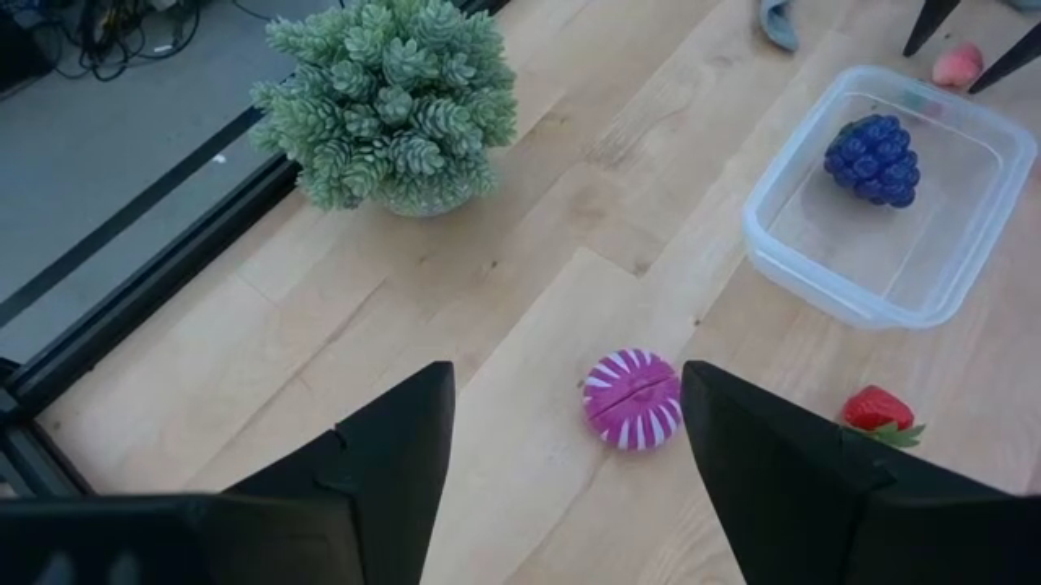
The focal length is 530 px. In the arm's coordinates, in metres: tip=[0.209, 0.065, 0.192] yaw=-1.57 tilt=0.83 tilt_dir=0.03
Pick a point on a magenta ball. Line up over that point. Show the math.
Magenta ball: pixel (633, 400)
Where the gripper would land: (554, 501)
Offset right in the picture ~ 0.042 m
Offset up in the picture ~ 0.046 m
Picture right, in the arm's axes = (cos(yaw), sin(yaw)) = (cos(-1.57), sin(-1.57)) = (0.001, -1.000)
Picture up, in the arm's axes = (-sin(yaw), cos(yaw)) = (1.000, 0.001)
Move = offset right * picture right + offset up * picture up = 0.042 * (0.001, -1.000) + 0.046 * (1.000, 0.001) = (0.046, -0.042) m
Target = tip + move = (0.209, 0.065) + (0.046, -0.042) = (0.255, 0.023) m
Length of the move = sqrt(0.046**2 + (-0.042)**2) = 0.062 m
Already lined up (within 0.02 m)? 0.062 >= 0.02, so no
